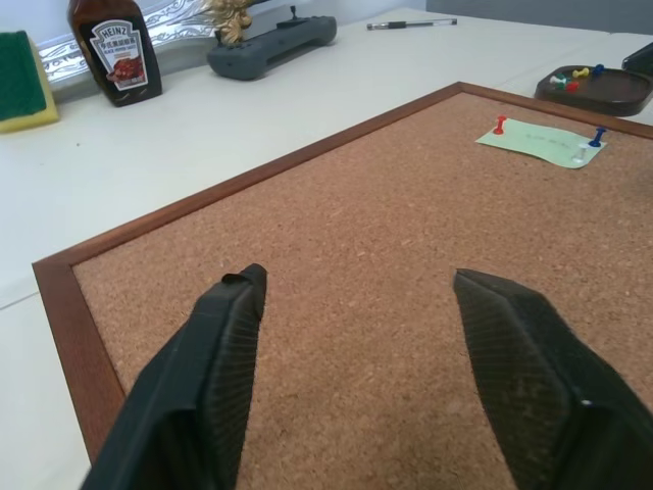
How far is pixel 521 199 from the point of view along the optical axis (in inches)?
9.49

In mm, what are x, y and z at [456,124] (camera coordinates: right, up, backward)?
(107, 105, -334)

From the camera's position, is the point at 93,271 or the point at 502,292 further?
the point at 93,271

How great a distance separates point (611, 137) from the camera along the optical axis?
29.2 centimetres

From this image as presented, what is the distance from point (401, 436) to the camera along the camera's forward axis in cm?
13.9

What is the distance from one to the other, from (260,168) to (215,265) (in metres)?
0.107

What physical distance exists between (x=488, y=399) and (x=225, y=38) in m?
0.612

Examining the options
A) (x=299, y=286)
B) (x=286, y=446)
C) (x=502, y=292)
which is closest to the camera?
(x=502, y=292)

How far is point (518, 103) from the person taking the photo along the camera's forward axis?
350 millimetres

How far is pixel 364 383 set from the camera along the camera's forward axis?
15.6 centimetres

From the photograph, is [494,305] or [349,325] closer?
[494,305]

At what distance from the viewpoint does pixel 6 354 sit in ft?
0.654

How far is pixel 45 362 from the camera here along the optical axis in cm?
19.2

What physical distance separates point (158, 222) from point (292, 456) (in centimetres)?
18.0

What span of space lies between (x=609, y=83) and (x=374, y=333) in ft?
1.218

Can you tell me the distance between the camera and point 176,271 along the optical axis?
0.221 meters

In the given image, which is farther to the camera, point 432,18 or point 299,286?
point 432,18

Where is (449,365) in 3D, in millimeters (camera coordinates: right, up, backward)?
(48, -46, -159)

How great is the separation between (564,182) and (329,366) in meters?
0.196

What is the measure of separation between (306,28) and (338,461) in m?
0.605

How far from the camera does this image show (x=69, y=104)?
1.711ft

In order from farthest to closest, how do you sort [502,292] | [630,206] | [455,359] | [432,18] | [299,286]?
[432,18] → [630,206] → [299,286] → [455,359] → [502,292]

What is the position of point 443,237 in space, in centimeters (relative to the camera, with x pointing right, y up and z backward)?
(6.3, 0.7, -22.1)
